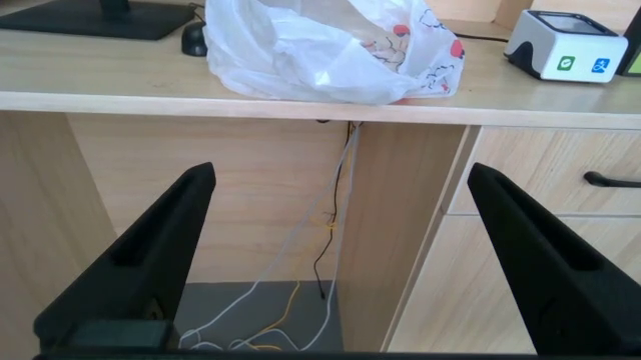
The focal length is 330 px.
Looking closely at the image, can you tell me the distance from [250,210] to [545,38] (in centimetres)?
82.5

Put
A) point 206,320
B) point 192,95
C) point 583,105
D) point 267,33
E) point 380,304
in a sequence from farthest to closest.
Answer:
point 206,320 → point 380,304 → point 583,105 → point 192,95 → point 267,33

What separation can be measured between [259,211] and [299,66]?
81.5 cm

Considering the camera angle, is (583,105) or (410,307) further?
(410,307)

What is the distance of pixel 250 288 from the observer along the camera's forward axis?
1.17 m

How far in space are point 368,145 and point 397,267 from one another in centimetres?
29.9

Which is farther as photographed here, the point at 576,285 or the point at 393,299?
the point at 393,299

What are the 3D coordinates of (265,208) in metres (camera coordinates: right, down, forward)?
(-0.159, 0.069, 1.008)

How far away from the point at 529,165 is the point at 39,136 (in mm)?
938

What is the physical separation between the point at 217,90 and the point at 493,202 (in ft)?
0.96

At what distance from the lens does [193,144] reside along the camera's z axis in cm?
85.7

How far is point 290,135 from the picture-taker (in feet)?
2.80

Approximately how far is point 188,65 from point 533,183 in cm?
46.2

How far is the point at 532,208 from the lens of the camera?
0.10 m

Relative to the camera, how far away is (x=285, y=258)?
1129mm

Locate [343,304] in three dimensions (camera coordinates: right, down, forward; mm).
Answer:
(85, 390, 1069)

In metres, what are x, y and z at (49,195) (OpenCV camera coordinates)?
(-0.619, 0.020, 0.745)

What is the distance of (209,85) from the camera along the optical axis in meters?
0.34

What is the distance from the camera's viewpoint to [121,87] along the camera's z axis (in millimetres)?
329

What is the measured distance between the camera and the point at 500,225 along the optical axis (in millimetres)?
109

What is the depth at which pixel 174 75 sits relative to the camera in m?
0.36

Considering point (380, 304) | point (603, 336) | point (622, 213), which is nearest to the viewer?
point (603, 336)

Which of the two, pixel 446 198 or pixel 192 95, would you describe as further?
pixel 446 198
